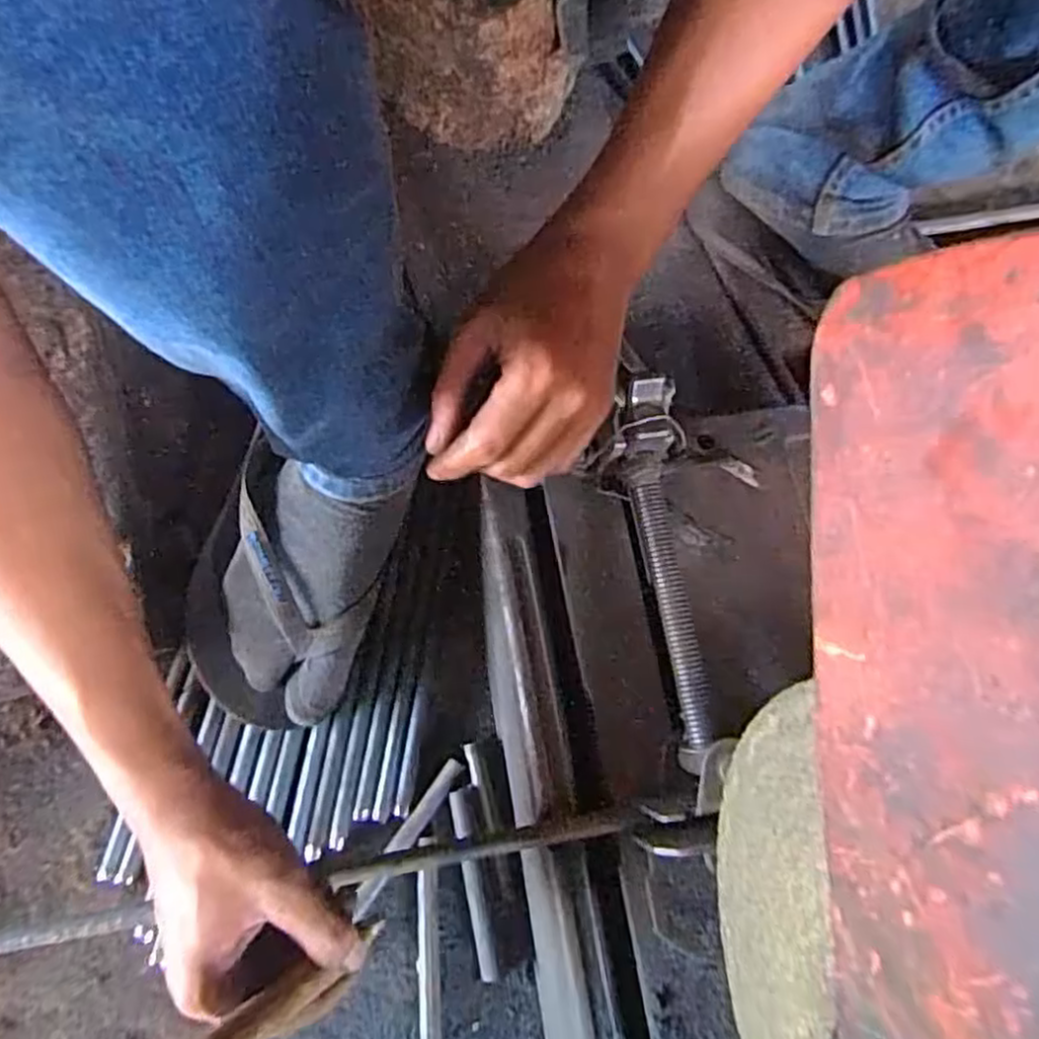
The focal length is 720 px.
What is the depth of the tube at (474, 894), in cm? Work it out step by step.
Edges: (461, 787), (486, 983)
Actual span ≈ 12.2 cm
Apparent span = sqrt((486 - 461)^2 + (983 - 787)^2) = 198 px
Distance = focal length * actual span / apparent span = 720 * 12.2 / 198 = 44.4 cm
